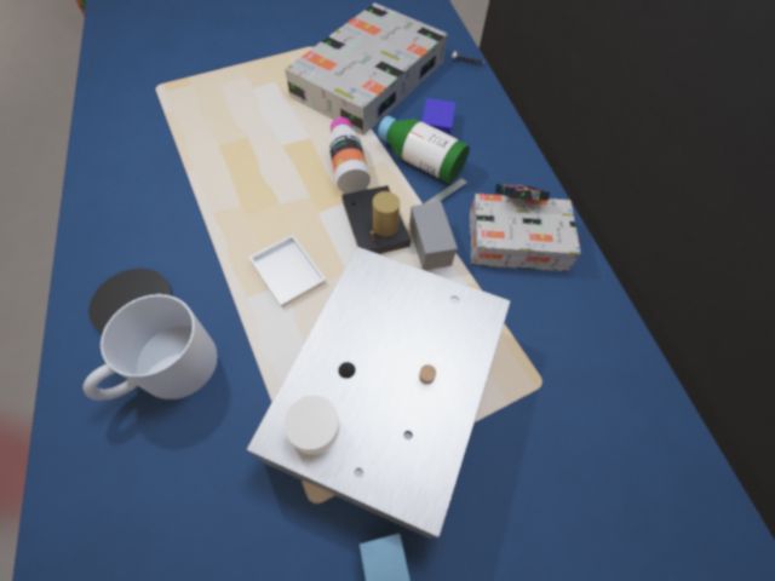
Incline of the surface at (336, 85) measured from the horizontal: 1°
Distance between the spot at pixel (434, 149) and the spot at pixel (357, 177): 103 mm
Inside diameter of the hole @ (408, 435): 9 mm
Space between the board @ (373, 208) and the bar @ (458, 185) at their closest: 32 mm
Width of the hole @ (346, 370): 17 mm
